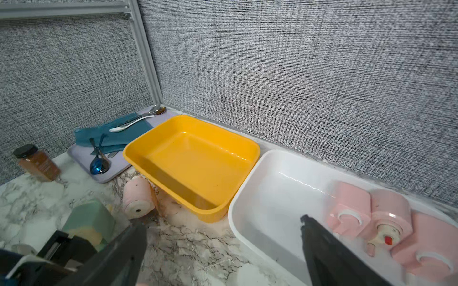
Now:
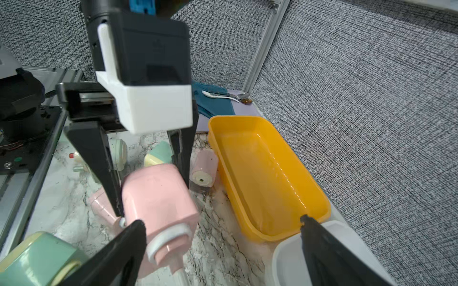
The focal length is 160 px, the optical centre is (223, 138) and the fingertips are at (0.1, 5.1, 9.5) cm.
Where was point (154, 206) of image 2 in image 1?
out of view
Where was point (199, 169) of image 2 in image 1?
[128, 203]
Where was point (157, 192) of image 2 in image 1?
out of view
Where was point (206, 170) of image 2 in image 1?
[137, 198]
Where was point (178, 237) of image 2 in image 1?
out of view
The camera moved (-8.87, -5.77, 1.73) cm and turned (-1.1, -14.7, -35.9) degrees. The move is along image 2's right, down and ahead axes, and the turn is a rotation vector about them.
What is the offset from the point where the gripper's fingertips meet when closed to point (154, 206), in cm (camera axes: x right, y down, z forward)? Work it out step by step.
In image 1: out of view, so can't triangulate
Depth ≈ 12.7 cm
Right of the camera ≈ -5.5 cm
Down from the camera ≈ 5.0 cm
Offset = (right, down, depth) - fingertips = (-5.5, 5.0, 12.7) - (0.1, 5.1, 9.5) = (-5.6, -0.1, 3.2) cm
Between the fingers? no
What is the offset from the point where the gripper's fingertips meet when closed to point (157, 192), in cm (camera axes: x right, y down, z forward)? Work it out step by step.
In image 1: out of view, so can't triangulate
Depth ≈ 13.6 cm
Right of the camera ≈ -5.6 cm
Down from the camera ≈ 4.3 cm
Offset = (right, down, depth) - fingertips = (-5.6, 4.3, 13.6) - (0.1, 5.1, 9.5) = (-5.7, -0.8, 4.1) cm
Between the fingers? no
